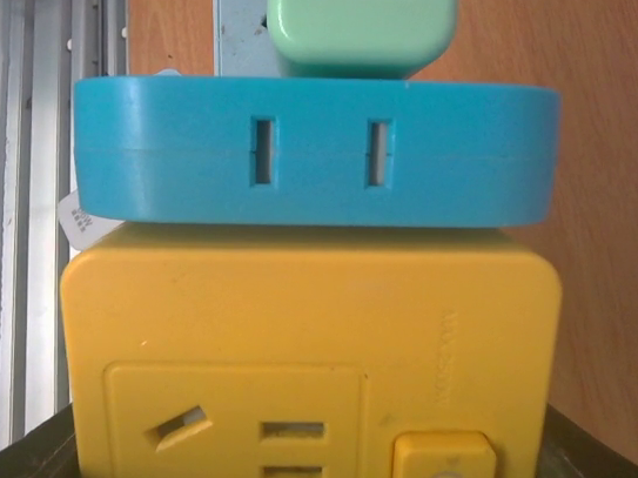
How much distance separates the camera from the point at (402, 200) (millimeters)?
52 millimeters
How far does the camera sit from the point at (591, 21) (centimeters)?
26.7 centimeters
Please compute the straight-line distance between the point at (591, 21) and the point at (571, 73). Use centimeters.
3.5 centimeters
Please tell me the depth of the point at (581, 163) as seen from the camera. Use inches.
10.1 inches
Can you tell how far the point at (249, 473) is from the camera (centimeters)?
5.8 centimeters
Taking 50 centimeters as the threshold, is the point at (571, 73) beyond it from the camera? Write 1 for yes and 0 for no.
0
